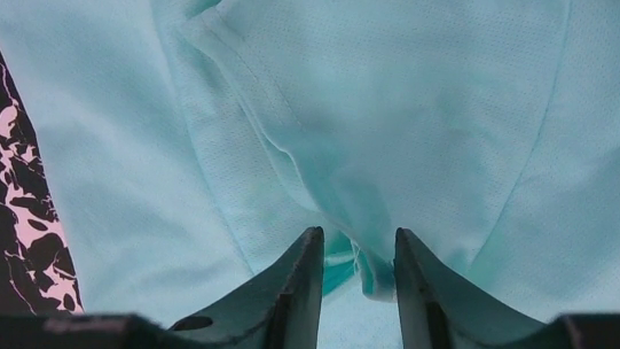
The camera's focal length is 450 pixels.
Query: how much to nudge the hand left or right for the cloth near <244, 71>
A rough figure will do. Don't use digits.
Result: Four centimetres left
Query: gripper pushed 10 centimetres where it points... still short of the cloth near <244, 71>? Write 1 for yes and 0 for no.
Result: 0
